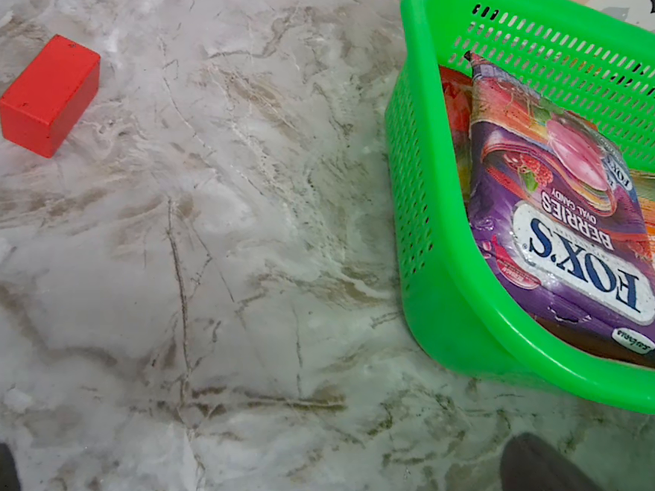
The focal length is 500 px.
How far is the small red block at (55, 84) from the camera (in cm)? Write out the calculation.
Actual size ≈ 6.2 cm
Endpoints: (15, 143), (83, 46)
Size in pixels = √((83 - 15)² + (143 - 46)²) = 118 px
Depth = focal length × actual size / size in pixels = 500 × 6.2 / 118 = 26.3 cm
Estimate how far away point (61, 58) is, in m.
0.27
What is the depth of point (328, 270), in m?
0.29
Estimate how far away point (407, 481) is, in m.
0.24
